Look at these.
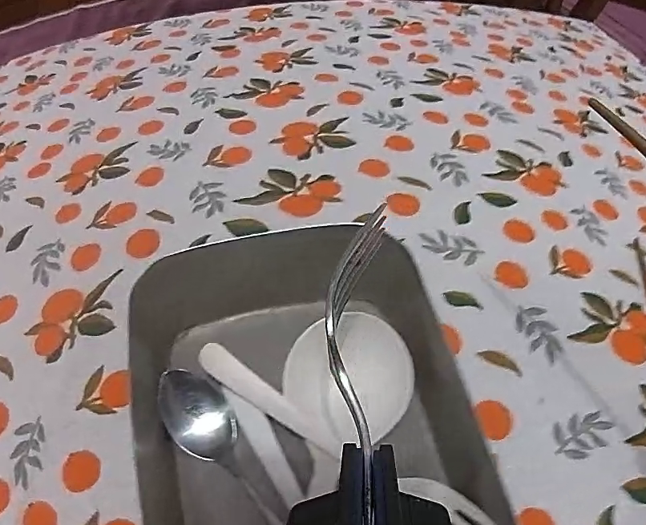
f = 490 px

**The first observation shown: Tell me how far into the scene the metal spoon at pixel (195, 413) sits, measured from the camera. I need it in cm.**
19.7

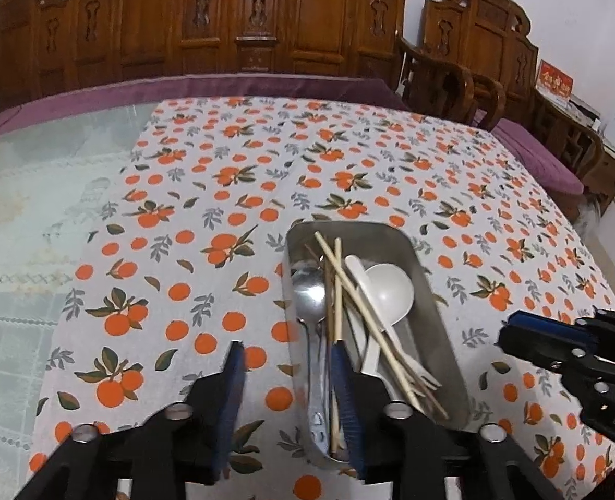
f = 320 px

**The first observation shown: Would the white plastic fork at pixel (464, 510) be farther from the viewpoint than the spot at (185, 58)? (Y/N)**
N.

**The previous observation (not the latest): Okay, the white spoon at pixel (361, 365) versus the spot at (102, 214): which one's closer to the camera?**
white spoon at pixel (361, 365)

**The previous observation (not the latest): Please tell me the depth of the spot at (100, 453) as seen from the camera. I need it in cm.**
20.3

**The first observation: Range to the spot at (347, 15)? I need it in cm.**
54.2

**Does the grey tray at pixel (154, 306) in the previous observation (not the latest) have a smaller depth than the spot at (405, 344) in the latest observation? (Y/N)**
Y.

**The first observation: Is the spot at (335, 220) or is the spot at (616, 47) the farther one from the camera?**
spot at (616, 47)

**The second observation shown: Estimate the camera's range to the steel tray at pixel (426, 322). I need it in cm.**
27.0

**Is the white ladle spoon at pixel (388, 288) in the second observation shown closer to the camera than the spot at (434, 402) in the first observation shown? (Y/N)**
N.

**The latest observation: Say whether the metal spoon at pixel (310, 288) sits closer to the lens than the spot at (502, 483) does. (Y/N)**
N.

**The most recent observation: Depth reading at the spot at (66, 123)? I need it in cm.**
53.3

